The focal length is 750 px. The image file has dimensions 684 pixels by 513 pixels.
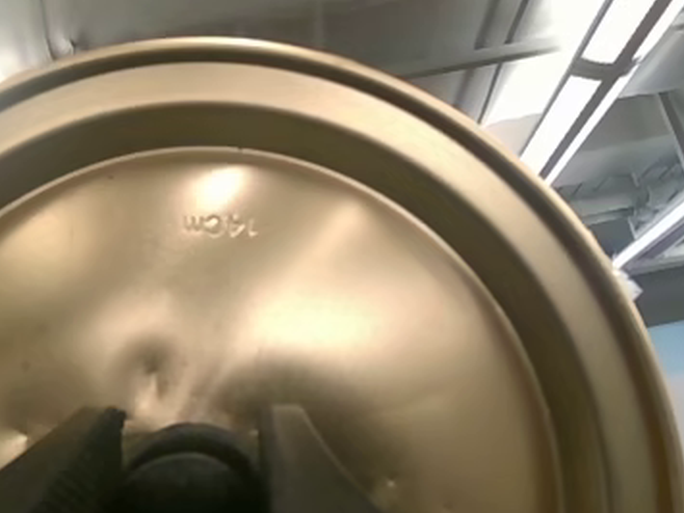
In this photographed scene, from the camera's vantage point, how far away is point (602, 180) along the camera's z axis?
4.878 m

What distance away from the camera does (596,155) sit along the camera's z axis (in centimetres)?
443.0

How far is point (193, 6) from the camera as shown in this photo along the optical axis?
6.559 ft

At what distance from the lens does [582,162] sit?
4.520 m

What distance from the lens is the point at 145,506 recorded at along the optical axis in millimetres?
114

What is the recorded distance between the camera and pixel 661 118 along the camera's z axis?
4.234 meters

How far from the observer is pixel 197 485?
0.115 meters

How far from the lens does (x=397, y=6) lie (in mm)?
2108

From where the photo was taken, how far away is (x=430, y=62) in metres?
2.407
